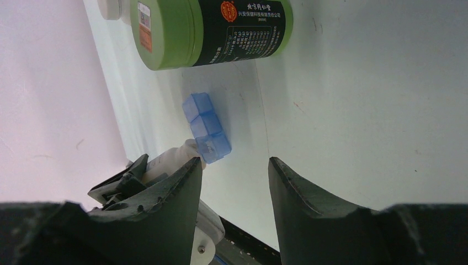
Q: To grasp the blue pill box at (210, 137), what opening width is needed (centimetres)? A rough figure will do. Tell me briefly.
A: My estimate is 4 cm.
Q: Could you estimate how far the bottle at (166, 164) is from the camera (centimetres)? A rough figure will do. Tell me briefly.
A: Depth: 27 cm.
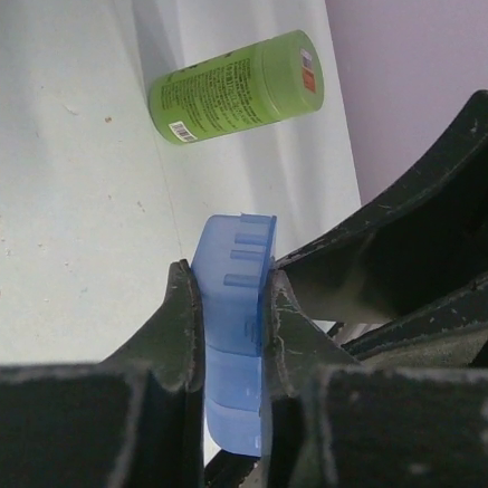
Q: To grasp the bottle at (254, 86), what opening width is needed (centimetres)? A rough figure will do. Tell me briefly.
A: My estimate is 5 cm.
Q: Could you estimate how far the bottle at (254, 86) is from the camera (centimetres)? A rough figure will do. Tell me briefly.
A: Depth: 28 cm.
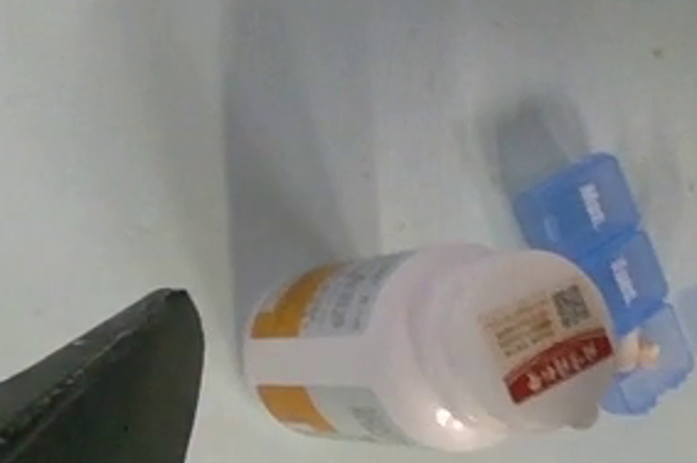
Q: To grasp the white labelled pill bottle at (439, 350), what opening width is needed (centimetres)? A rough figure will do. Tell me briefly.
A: My estimate is 5 cm.
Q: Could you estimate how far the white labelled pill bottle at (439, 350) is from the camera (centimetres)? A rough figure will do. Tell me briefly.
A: Depth: 23 cm.
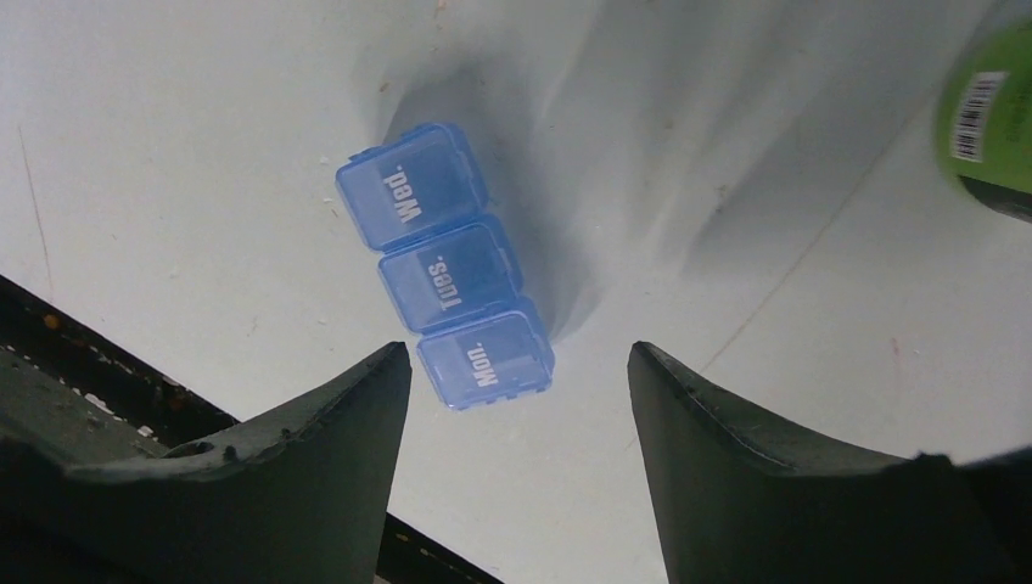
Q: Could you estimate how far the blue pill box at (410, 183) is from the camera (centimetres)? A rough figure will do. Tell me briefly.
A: Depth: 15 cm.
